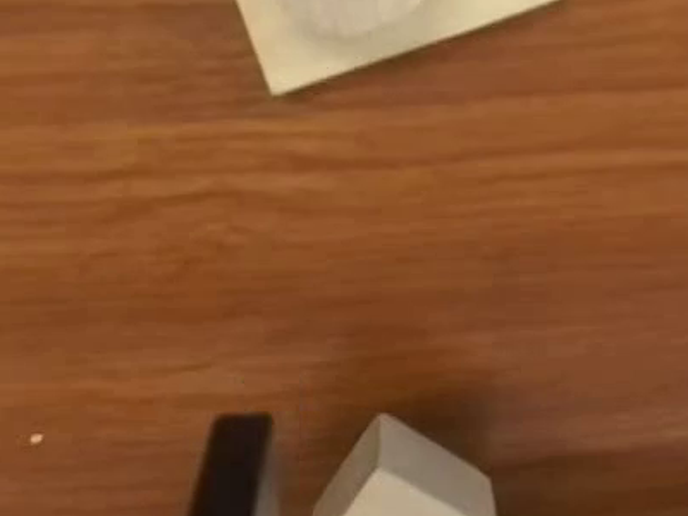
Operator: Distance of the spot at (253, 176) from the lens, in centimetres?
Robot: About 26.6 cm from the camera.
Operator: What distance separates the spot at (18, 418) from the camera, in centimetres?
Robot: Close to 28.6 cm.
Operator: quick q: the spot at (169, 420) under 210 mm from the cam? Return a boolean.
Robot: false
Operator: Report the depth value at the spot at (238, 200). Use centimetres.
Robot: It's 26.8 cm away.
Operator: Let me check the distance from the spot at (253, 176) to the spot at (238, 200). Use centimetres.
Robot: Close to 0.6 cm.
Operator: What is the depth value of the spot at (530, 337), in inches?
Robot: 10.6 in from the camera.
